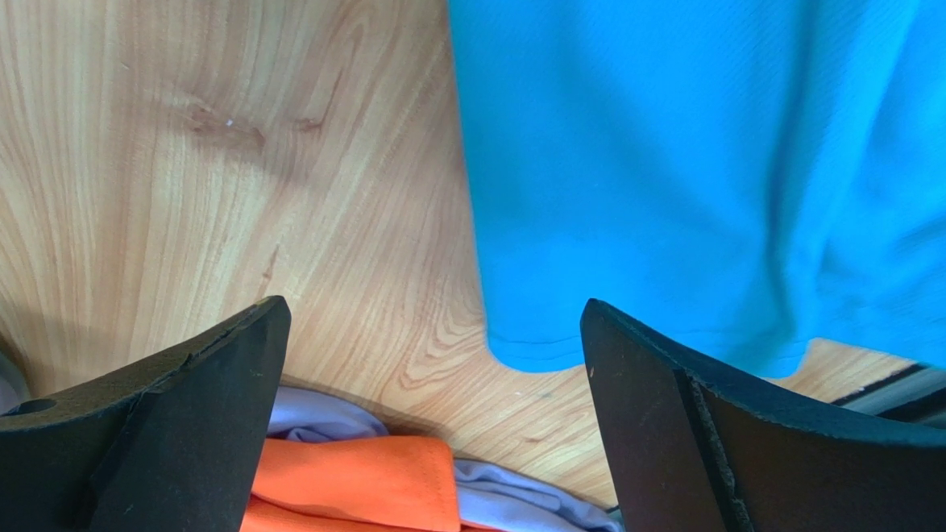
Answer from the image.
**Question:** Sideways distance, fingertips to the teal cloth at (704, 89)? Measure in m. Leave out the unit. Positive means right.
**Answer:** 0.076

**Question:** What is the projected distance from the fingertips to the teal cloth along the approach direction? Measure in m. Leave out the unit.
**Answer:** 0.048

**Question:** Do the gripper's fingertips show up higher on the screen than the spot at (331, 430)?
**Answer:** yes

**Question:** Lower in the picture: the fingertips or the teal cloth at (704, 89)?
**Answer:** the fingertips

